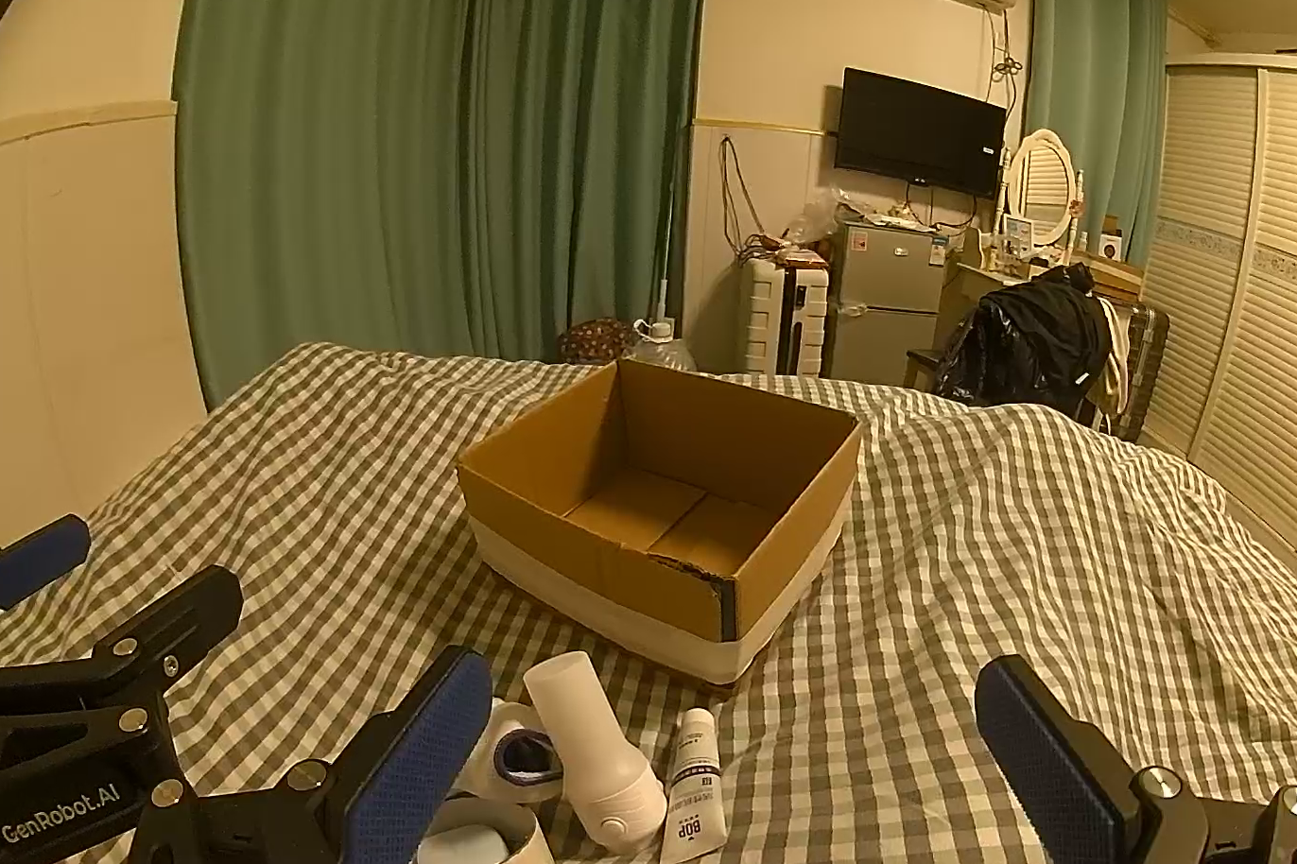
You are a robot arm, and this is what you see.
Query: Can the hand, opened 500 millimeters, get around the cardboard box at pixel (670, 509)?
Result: yes
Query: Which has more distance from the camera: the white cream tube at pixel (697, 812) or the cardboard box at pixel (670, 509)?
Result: the cardboard box
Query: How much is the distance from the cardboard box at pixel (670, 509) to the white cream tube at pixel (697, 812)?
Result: about 28.3 centimeters
